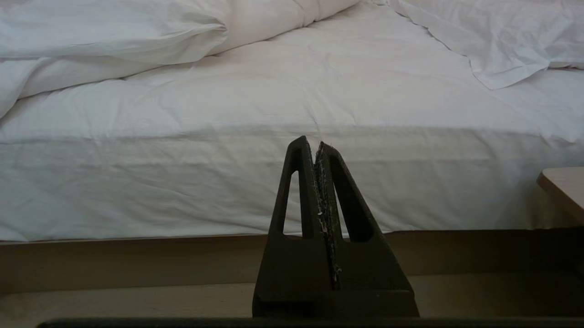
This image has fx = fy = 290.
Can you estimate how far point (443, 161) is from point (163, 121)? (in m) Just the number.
0.452
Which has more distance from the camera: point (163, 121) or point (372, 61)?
point (372, 61)
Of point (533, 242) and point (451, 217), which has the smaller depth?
point (451, 217)
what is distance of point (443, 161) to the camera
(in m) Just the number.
0.472
